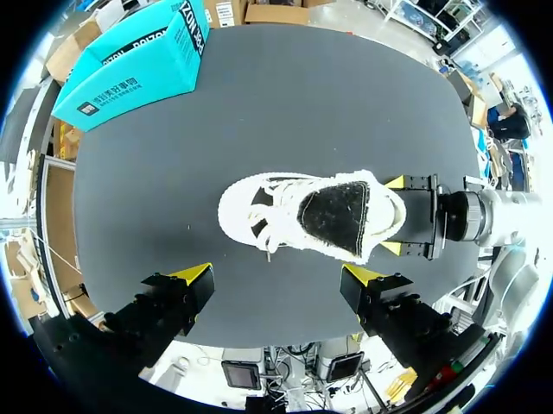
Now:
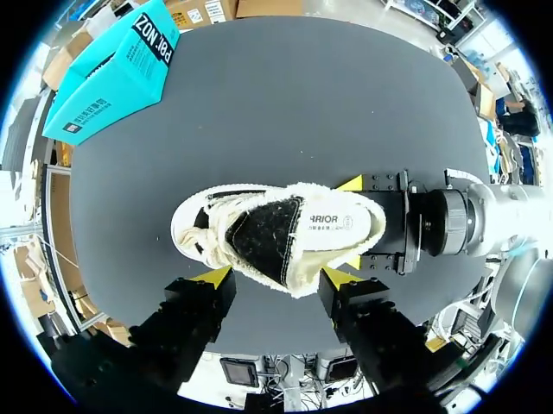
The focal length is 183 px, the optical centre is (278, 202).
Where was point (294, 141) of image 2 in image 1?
[328, 141]
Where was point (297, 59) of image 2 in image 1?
[326, 70]
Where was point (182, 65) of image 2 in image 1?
[213, 60]
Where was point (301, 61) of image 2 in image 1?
[330, 72]
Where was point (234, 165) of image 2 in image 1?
[276, 157]
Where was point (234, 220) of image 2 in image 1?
[304, 198]
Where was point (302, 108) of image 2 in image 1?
[333, 113]
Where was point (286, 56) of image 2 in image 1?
[316, 65]
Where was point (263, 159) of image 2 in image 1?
[303, 154]
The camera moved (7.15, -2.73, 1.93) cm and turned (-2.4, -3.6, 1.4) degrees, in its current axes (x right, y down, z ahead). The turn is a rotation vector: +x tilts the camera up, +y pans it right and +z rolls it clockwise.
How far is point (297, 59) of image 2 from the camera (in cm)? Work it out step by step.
Same point in image 1: (326, 70)
Lens distortion: too large to triangulate
Depth by eye: about 24.3 cm
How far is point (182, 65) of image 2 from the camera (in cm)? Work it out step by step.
Same point in image 1: (213, 60)
Lens distortion: too large to triangulate
Depth by eye: about 24.5 cm
